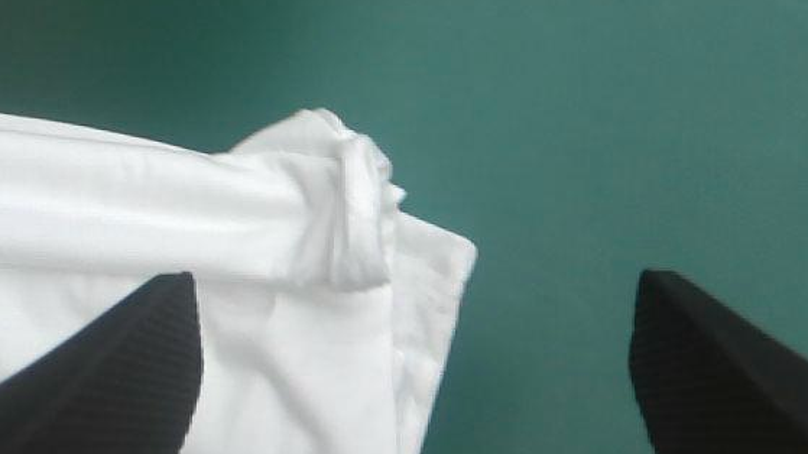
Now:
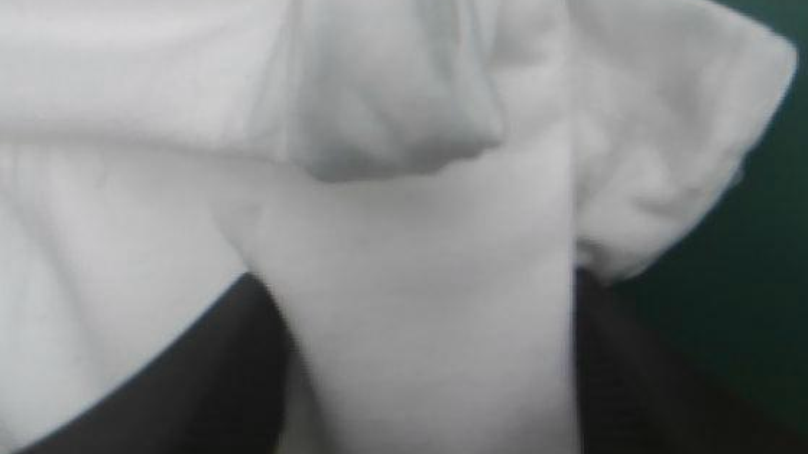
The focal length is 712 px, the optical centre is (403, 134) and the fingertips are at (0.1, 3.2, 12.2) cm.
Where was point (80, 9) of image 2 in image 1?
[171, 212]
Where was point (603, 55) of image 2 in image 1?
[407, 253]
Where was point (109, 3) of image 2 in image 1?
[187, 211]
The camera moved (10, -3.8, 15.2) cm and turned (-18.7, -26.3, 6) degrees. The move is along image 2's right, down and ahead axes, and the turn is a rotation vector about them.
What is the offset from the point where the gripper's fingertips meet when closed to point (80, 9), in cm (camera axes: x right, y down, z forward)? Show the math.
Same point in image 1: (171, 212)
Lens distortion: small
Without the rotation = (171, 212) rotated by (18.7, 26.3, -6) degrees = (504, -19)
Disparity in x = 504 - 80 = 424 px
Pixels from centre = 504 - 403 = 101 px
Depth = (focal length * move right - pixels from centre * move ahead) / disparity = (712 * 10 - 101 * 15.2) / 424 = (7120 - 1535.2) / 424 = 5584.8 / 424 = 13.2 cm
Right of the camera = (x - centre x) * depth / focal length = (80 - 403) * 13.2 / 712 = -6.0 cm
Down from the camera = (y - centre y) * depth / focal length = (9 - 134) * 13.2 / 712 = -2.3 cm
From the fingertips = (right, down, depth) - fingertips = (-6.0, -2.3, 13.2) - (0.1, 3.2, 12.2) = (-6.1, -5.5, 1.0) cm
Between the fingers? no
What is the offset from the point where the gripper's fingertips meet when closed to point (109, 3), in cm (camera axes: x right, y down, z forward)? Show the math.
Same point in image 1: (187, 211)
Lens distortion: small
Without the rotation = (187, 211) rotated by (18.7, 26.3, -6) degrees = (519, -22)
Disparity in x = 519 - 109 = 410 px
Pixels from centre = 519 - 403 = 116 px
Depth = (focal length * move right - pixels from centre * move ahead) / disparity = (712 * 10 - 116 * 15.2) / 410 = (7120 - 1763.2) / 410 = 5356.8 / 410 = 13.1 cm
Right of the camera = (x - centre x) * depth / focal length = (109 - 403) * 13.1 / 712 = -5.4 cm
Down from the camera = (y - centre y) * depth / focal length = (3 - 134) * 13.1 / 712 = -2.4 cm
From the fingertips = (right, down, depth) - fingertips = (-5.4, -2.4, 13.1) - (0.1, 3.2, 12.2) = (-5.5, -5.6, 0.9) cm
Between the fingers? no
